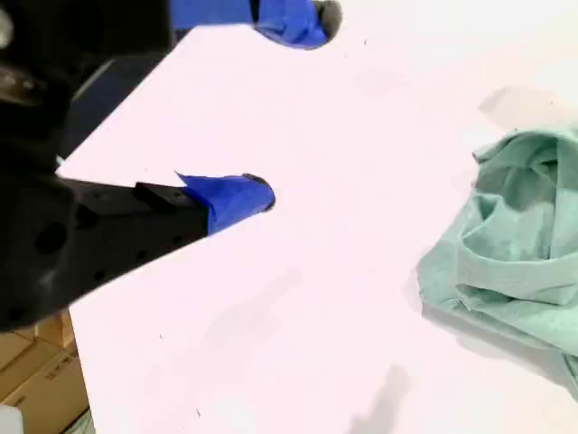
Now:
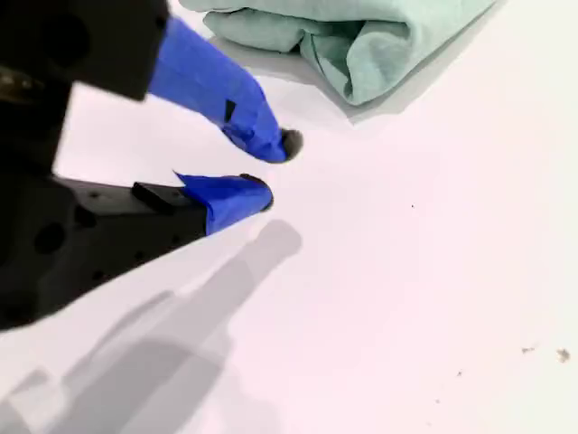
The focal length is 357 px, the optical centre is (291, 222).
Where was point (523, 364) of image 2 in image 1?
out of view
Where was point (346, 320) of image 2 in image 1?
out of view
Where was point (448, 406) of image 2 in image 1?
out of view
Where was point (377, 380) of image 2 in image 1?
out of view
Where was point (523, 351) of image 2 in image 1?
out of view
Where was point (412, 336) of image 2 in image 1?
out of view
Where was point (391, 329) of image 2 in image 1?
out of view
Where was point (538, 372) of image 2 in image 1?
out of view
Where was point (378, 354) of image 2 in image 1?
out of view
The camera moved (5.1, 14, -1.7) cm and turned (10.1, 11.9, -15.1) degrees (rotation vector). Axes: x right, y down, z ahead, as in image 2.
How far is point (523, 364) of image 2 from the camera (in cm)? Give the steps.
Match in image 1: out of view, so can't triangulate
Depth by eye ~ 8.8 cm
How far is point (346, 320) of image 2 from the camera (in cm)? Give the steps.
Match in image 1: out of view, so can't triangulate
Depth by eye ~ 11.1 cm
